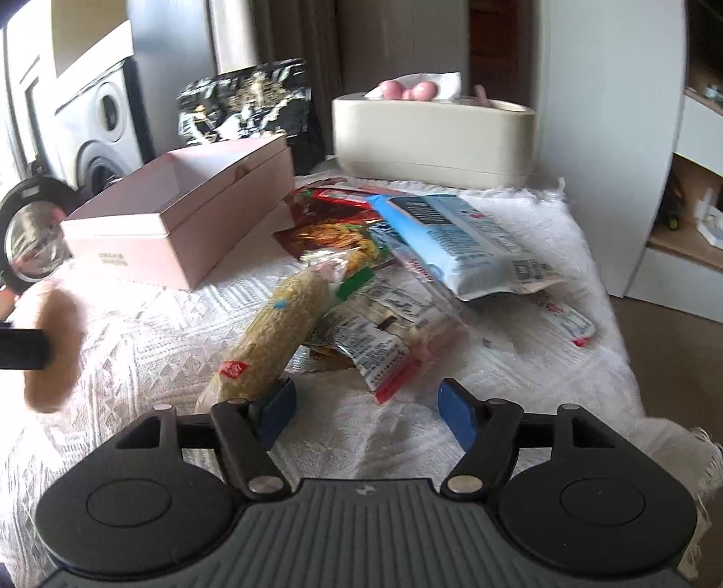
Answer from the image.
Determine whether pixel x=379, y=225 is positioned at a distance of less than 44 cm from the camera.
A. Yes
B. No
A

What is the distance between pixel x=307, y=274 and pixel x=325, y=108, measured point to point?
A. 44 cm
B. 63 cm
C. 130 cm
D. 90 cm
B

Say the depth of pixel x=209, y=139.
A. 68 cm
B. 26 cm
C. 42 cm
C

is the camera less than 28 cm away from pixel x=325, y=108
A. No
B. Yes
A

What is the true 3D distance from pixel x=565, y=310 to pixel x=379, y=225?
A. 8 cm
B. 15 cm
B

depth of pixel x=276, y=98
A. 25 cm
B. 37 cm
B

